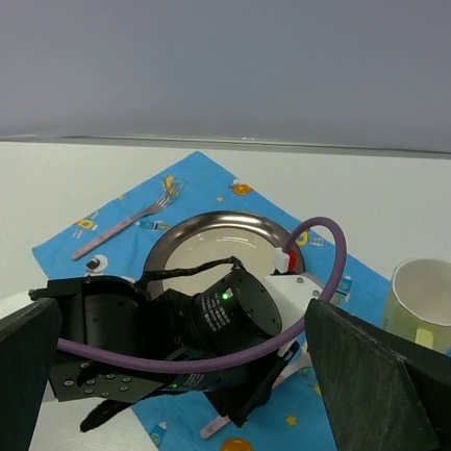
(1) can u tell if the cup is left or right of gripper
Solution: Right.
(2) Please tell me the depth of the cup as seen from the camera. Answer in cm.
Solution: About 44.0 cm.
